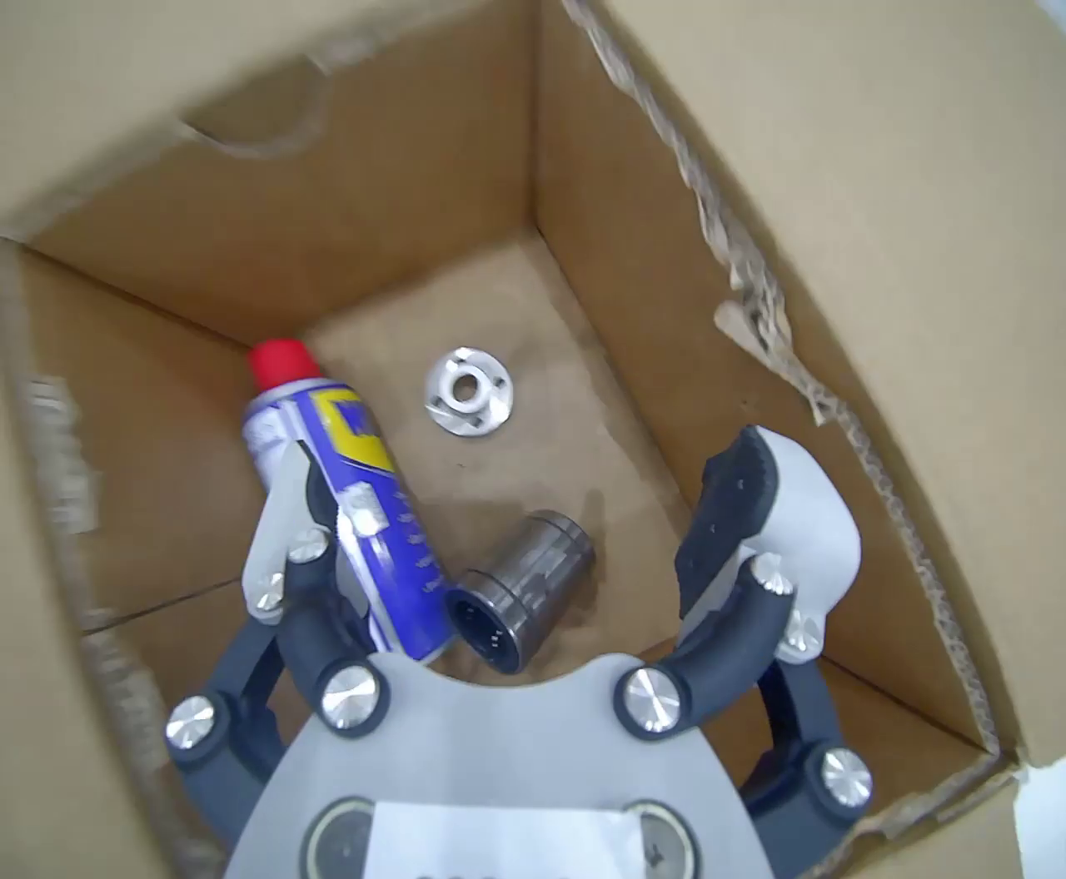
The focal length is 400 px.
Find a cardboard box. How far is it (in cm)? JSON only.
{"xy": [697, 220], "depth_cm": 12.1}
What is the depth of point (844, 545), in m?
0.070
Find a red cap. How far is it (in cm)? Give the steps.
Position in the image: (279, 361)
Endpoints: (252, 369), (310, 354)
Size in the image = √((310 − 252)² + (369 − 354)²) = 60 px
Real size ≈ 3.3 cm
Distance = focal length × real size / size in the image = 400 × 3.3 / 60 = 22.0 cm
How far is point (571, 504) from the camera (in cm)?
25.2
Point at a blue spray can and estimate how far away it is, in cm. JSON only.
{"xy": [390, 557], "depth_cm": 19.4}
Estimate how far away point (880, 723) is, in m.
0.121
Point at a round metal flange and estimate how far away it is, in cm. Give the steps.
Position in the image: (468, 385)
Endpoints: (468, 347), (468, 436)
Size in the image = 436 − 347 = 89 px
Real size ≈ 5.9 cm
Distance = focal length × real size / size in the image = 400 × 5.9 / 89 = 26.5 cm
